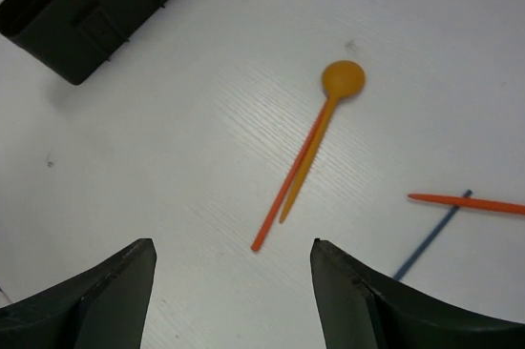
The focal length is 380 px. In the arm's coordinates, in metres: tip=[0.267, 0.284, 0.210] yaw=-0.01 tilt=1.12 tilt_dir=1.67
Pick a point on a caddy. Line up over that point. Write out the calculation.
Caddy: pixel (73, 14)
Going straight down, the gripper lands at: (284, 272)
Gap right in the image ~ -0.196 m
Gap up in the image ~ 0.254 m
Image right, in the arm's axes = (cos(yaw), sin(yaw)) = (cos(-0.01), sin(-0.01)) = (1.000, -0.010)
Image up, in the arm's axes = (-sin(yaw), cos(yaw)) = (0.010, 1.000)
Move = gap right * image right + gap up * image up = -0.196 * (1.000, -0.010) + 0.254 * (0.010, 1.000) = (-0.193, 0.256) m
Target = tip + move = (0.267, 0.284) + (-0.193, 0.256) = (0.074, 0.540) m
Length of the move = sqrt((-0.193)**2 + 0.256**2) = 0.321 m
Lined up to begin with (within 0.02 m)? 0.321 >= 0.02, so no
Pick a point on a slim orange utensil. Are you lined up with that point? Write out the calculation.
Slim orange utensil: pixel (273, 213)
Going straight down, the gripper lands at: (284, 272)
Gap right in the image ~ -0.009 m
Gap up in the image ~ 0.056 m
Image right, in the arm's axes = (cos(yaw), sin(yaw)) = (cos(-0.01), sin(-0.01)) = (1.000, -0.010)
Image up, in the arm's axes = (-sin(yaw), cos(yaw)) = (0.010, 1.000)
Move = gap right * image right + gap up * image up = -0.009 * (1.000, -0.010) + 0.056 * (0.010, 1.000) = (-0.008, 0.056) m
Target = tip + move = (0.267, 0.284) + (-0.008, 0.056) = (0.259, 0.340) m
Length of the move = sqrt((-0.008)**2 + 0.056**2) = 0.057 m
Lined up (within 0.02 m)? 0.057 >= 0.02, so no
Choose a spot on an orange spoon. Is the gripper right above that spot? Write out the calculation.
Orange spoon: pixel (343, 80)
Going straight down, the gripper lands at: (284, 272)
Gap right in the image ~ 0.064 m
Gap up in the image ~ 0.182 m
Image right, in the arm's axes = (cos(yaw), sin(yaw)) = (cos(-0.01), sin(-0.01)) = (1.000, -0.010)
Image up, in the arm's axes = (-sin(yaw), cos(yaw)) = (0.010, 1.000)
Move = gap right * image right + gap up * image up = 0.064 * (1.000, -0.010) + 0.182 * (0.010, 1.000) = (0.066, 0.181) m
Target = tip + move = (0.267, 0.284) + (0.066, 0.181) = (0.333, 0.465) m
Length of the move = sqrt(0.066**2 + 0.181**2) = 0.193 m
Lined up (within 0.02 m)? 0.193 >= 0.02, so no
